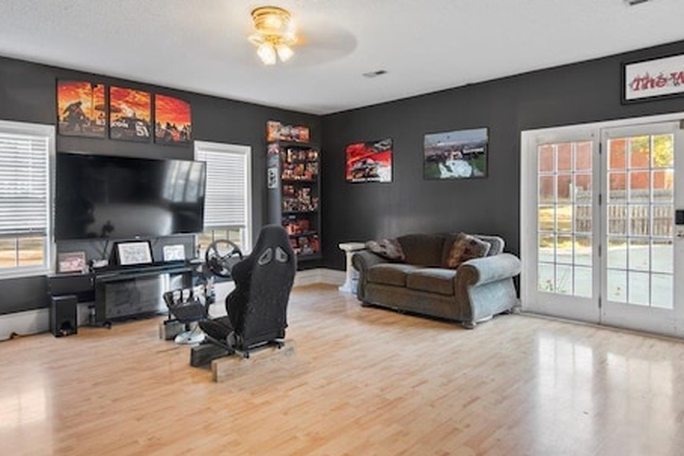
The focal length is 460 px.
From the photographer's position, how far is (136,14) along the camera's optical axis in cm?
345

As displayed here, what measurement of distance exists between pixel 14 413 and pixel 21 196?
258 cm

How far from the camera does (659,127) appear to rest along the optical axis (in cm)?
448

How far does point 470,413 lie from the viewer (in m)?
2.94

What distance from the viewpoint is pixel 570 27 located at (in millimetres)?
3912

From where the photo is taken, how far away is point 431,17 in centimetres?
363

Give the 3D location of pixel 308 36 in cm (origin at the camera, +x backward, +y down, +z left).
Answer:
(-399, -169, 30)

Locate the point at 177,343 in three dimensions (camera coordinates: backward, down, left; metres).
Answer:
(-4.30, 1.06, 1.52)

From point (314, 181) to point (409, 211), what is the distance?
1698 millimetres

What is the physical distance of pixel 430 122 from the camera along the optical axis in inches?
249

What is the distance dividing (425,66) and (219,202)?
127 inches

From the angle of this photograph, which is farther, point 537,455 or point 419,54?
point 419,54

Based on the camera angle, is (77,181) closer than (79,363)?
No

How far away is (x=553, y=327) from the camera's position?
4.89 meters

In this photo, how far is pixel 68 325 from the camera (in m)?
4.61

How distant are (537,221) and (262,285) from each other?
11.4ft

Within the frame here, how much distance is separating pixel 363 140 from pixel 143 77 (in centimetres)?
328

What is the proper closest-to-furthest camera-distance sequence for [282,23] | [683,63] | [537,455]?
[537,455] < [282,23] < [683,63]

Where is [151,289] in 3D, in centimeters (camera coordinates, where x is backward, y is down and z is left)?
(-514, 68, 212)

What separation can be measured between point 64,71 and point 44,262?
2.06 m

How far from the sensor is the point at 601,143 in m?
4.86

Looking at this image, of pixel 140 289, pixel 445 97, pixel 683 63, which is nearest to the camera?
pixel 683 63
